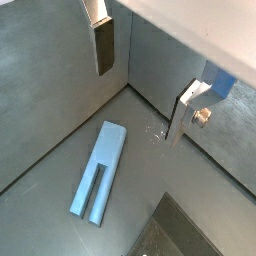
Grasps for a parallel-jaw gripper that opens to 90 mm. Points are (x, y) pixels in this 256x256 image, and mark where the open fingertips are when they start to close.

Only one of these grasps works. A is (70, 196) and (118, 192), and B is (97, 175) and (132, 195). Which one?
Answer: A

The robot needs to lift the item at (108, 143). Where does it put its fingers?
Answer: [[85, 162], [121, 176]]

